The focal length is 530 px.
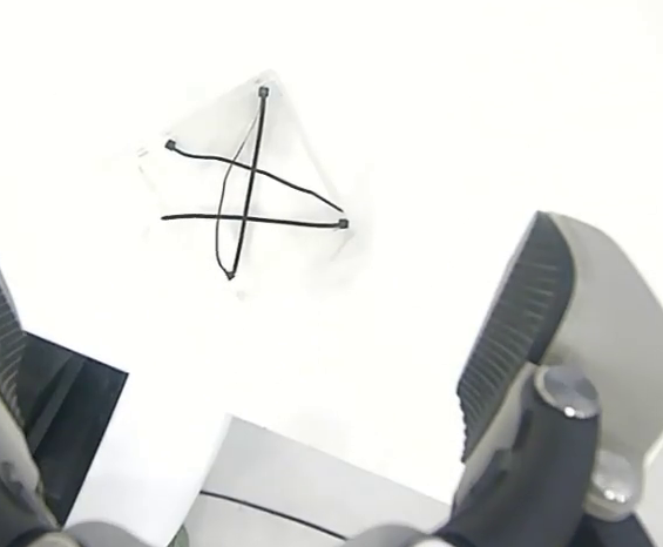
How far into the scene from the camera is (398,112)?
0.864ft

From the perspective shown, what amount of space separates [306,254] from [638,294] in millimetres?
199

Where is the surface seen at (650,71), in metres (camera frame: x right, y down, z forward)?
(0.149, -0.099, 0.267)

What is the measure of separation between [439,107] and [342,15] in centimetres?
6.6

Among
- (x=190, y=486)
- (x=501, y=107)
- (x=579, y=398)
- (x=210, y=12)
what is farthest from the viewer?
(x=190, y=486)

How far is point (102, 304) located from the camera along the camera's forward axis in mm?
283

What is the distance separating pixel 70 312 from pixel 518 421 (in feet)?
0.868

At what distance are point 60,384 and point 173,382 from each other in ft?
1.288

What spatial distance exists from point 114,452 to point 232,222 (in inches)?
20.64

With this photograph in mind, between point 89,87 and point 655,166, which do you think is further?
point 655,166

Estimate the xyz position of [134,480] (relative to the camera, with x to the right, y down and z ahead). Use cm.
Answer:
(-26.8, 27.1, 69.7)

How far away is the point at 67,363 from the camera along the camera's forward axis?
23.55 inches

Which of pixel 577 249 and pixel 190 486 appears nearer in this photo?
pixel 577 249

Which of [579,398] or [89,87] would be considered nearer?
[579,398]

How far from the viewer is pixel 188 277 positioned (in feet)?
0.925

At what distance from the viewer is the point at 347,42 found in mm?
250

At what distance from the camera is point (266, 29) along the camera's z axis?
0.802ft

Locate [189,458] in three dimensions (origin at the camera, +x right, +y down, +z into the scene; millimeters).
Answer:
(-197, 243, 710)

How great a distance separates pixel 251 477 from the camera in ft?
3.722

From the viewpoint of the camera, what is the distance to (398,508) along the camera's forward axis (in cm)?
118.5

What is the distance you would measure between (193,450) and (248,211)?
0.530m

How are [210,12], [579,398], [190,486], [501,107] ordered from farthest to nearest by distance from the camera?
[190,486], [501,107], [210,12], [579,398]

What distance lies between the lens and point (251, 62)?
249 millimetres
